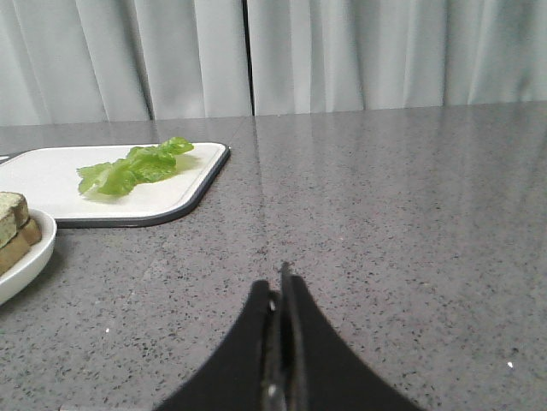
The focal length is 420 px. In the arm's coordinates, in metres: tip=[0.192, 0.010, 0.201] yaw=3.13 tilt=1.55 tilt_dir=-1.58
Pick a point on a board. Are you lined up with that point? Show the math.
Board: at (129, 201)
Going straight down, the gripper lands: below the image
Offset right in the image ≈ -0.155 m
Offset up in the image ≈ 0.296 m
Image right, in the arm's axes = (cos(yaw), sin(yaw)) = (cos(3.13), sin(3.13)) = (-1.000, 0.012)
Image up, in the arm's axes = (-sin(yaw), cos(yaw)) = (-0.012, -1.000)
Move = offset right * image right + offset up * image up = -0.155 * (-1.000, 0.012) + 0.296 * (-0.012, -1.000) = (0.151, -0.298) m
Target = tip + move = (0.192, 0.010) + (0.151, -0.298) = (0.343, -0.288) m
Distance to move = sqrt(0.151^2 + (-0.298)^2) = 0.334 m
Lined up (within 0.02 m)? 0.334 >= 0.02, so no
